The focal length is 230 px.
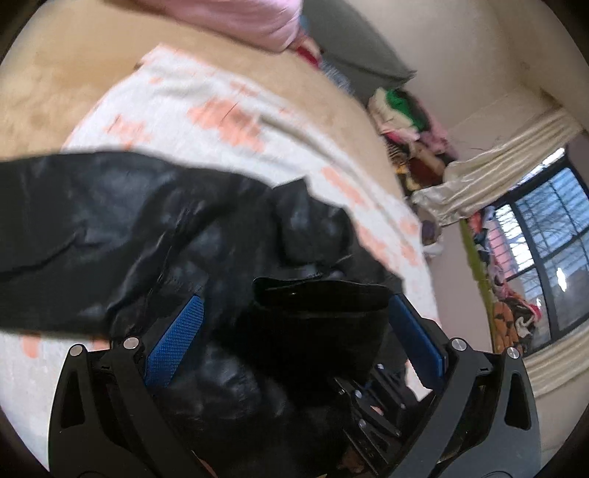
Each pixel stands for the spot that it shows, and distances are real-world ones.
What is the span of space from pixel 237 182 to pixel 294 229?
0.304ft

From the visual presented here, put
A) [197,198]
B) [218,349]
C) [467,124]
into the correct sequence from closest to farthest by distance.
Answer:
[218,349] < [197,198] < [467,124]

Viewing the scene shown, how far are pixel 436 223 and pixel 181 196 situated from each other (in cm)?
196.1

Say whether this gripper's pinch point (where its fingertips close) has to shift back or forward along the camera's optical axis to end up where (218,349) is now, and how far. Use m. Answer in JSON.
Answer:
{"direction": "forward", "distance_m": 0.043}

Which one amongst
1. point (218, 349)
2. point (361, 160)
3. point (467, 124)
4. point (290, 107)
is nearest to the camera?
point (218, 349)

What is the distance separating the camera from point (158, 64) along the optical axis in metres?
0.253

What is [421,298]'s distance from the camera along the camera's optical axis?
596 millimetres

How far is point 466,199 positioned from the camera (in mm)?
1524

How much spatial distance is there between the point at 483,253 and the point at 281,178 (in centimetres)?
208.0

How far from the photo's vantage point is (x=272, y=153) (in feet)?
1.233

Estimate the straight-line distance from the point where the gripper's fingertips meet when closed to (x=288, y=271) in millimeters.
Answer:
145

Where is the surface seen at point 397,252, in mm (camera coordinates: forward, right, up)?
(601, 295, -48)

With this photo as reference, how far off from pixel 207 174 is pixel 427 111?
1990mm

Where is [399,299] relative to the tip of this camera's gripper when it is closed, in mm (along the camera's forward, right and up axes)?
(-33, 51, 4)

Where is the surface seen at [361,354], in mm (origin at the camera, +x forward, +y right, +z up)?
(151, 51, -91)

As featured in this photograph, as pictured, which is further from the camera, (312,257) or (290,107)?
(290,107)

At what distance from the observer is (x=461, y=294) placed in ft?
4.831

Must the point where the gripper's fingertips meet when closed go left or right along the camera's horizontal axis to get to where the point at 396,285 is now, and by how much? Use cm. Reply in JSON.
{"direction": "right", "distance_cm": 20.4}

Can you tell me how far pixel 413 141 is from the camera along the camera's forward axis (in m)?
1.474

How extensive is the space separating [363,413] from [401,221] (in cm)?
75.9

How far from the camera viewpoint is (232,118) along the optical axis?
322 mm

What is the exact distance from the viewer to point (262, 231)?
0.873 feet

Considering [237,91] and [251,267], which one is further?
[237,91]

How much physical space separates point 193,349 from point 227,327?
0.040m

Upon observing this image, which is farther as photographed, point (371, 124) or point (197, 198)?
point (371, 124)

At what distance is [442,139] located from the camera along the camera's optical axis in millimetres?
1410

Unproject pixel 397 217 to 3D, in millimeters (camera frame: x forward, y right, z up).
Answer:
(756, 371, 62)
